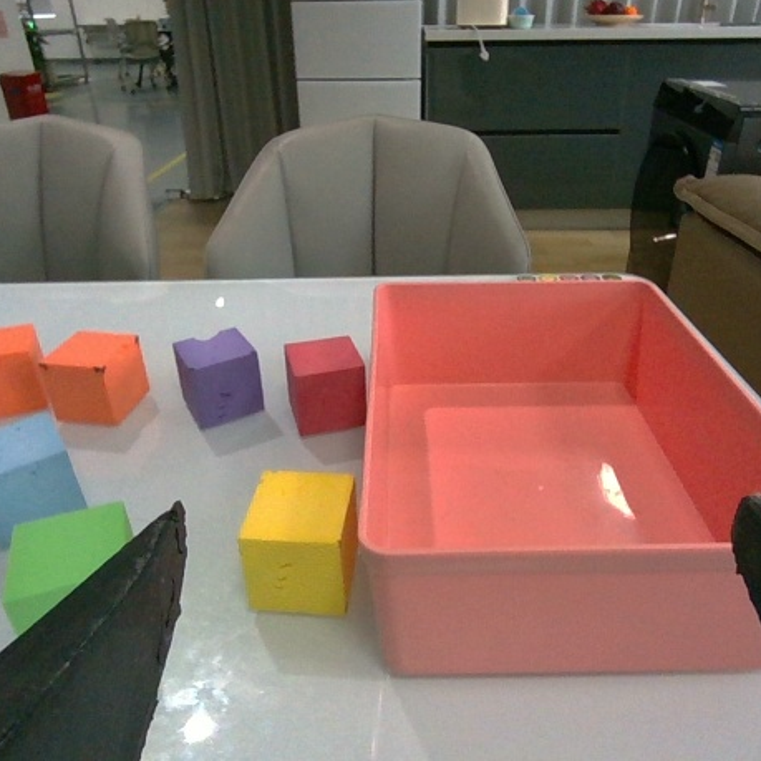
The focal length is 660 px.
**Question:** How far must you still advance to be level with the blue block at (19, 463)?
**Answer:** Around 27.1 cm forward.

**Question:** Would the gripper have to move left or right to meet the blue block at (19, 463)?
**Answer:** Left, no doubt.

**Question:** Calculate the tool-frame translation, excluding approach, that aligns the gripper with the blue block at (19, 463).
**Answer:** It's 24.9 cm left and 20.3 cm down.

